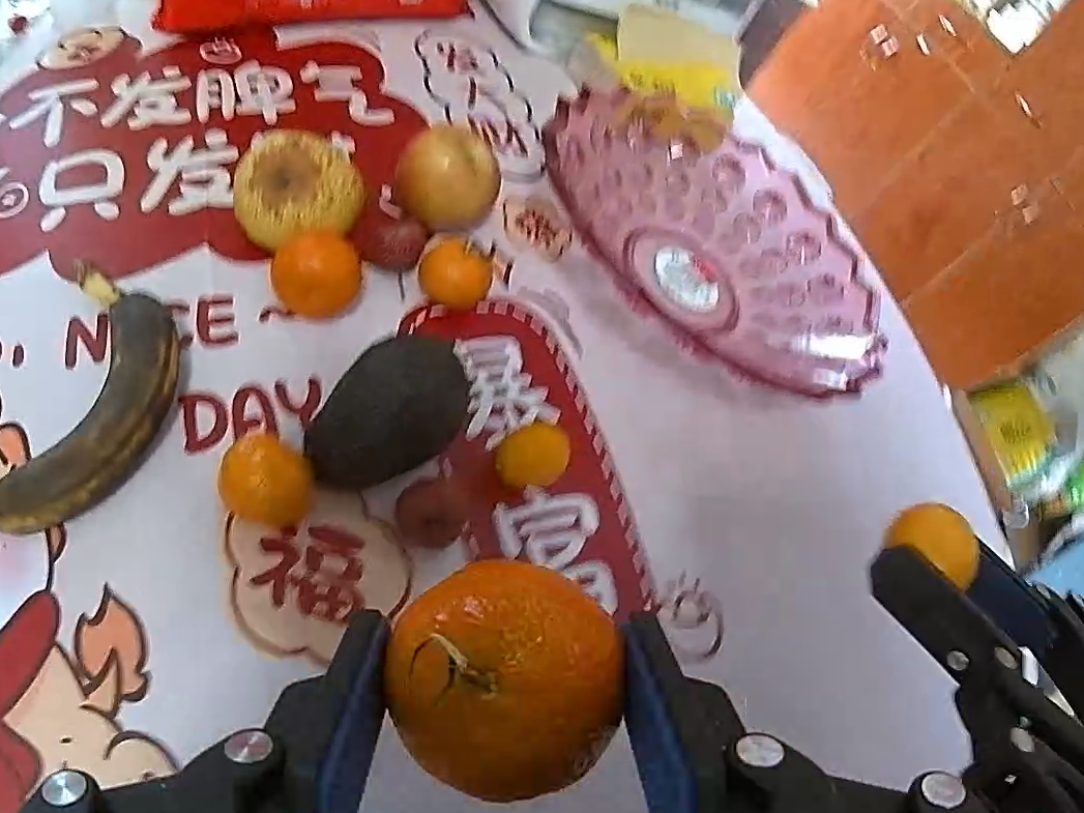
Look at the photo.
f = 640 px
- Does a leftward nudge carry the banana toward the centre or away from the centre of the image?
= away from the centre
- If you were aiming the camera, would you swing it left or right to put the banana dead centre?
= left
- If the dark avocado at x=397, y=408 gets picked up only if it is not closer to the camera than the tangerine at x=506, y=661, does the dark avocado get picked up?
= yes
